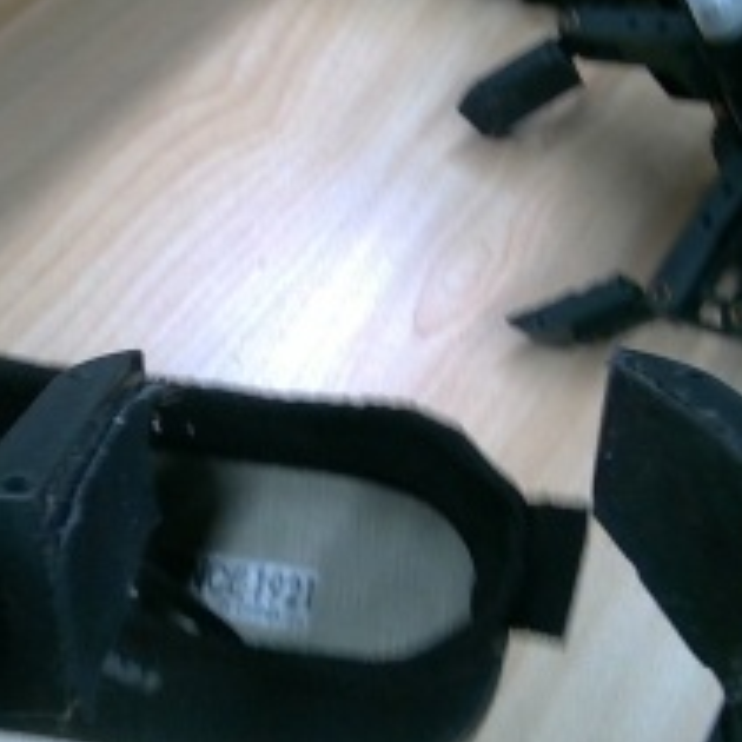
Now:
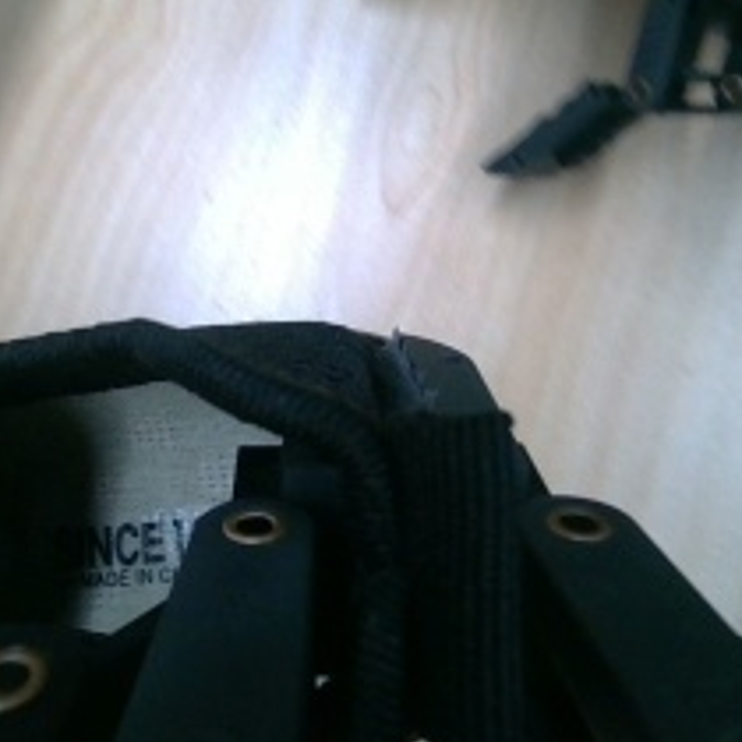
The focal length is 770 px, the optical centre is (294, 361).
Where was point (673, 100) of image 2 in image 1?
[687, 312]
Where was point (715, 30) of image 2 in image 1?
[736, 265]
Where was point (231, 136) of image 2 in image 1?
[300, 222]
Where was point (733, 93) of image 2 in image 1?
[738, 318]
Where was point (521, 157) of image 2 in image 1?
[543, 319]
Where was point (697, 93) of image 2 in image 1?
[709, 312]
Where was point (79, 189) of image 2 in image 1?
[152, 219]
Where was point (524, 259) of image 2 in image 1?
[521, 413]
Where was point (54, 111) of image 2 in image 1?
[156, 150]
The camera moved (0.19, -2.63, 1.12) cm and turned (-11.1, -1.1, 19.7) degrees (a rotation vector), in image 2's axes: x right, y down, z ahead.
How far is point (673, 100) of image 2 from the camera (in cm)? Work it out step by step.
Match in image 1: (687, 312)
Lens distortion: small
With the camera's turn undone = (687, 312) rotated by (11.1, 1.1, -19.7) degrees = (657, 17)
Disparity in y = 17 - 100 = -83 px
Pixels from centre = 17 - 361 = -344 px
Depth = (focal length × move down - pixels from centre × move ahead) / disparity = (770 × (-2.63) - (-344) × 1.12) / (-83) = (-2025.1 - (-385.28)) / (-83) = -1639.82 / (-83) = 19.8 cm
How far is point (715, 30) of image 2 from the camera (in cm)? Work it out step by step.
Match in image 1: (736, 265)
Lens distortion: small
With the camera's turn undone = (736, 265) rotated by (11.1, 1.1, -19.7) degrees = (696, -52)
Disparity in y = -52 - 30 = -82 px
Pixels from centre = -52 - 361 = -413 px
Depth = (focal length × move down - pixels from centre × move ahead) / disparity = (770 × (-2.63) - (-413) × 1.12) / (-82) = (-2025.1 - (-462.56)) / (-82) = -1562.54 / (-82) = 19.1 cm
